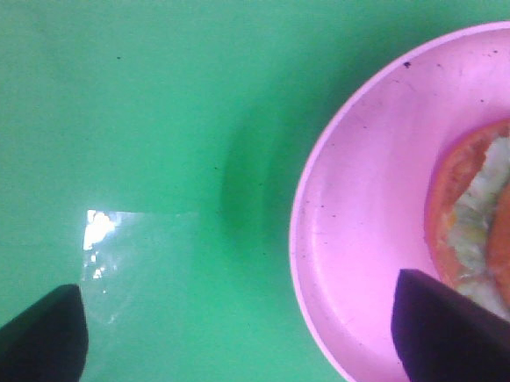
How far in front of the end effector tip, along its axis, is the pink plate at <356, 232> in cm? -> Approximately 11.1 cm.
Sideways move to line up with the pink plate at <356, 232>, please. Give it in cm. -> Right 7.1 cm.
